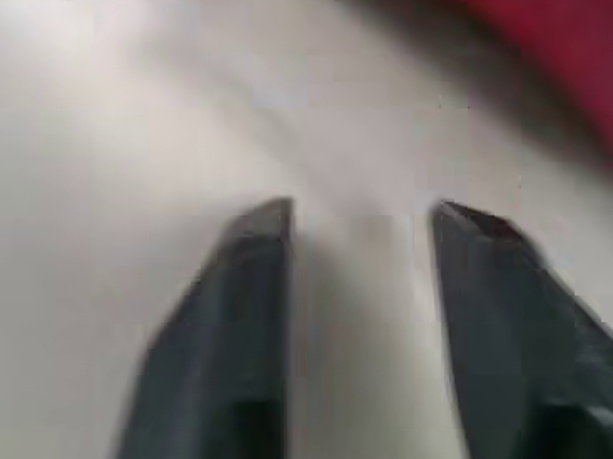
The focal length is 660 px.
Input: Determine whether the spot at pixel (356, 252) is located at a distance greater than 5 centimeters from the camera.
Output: yep
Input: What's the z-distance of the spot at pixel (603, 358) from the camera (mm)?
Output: 68 millimeters
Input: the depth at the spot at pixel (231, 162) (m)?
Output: 0.120 meters
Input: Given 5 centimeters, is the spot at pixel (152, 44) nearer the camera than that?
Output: nope
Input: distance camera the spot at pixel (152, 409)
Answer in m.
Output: 0.064 meters
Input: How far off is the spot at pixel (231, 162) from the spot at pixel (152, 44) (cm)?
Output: 2.8 centimeters
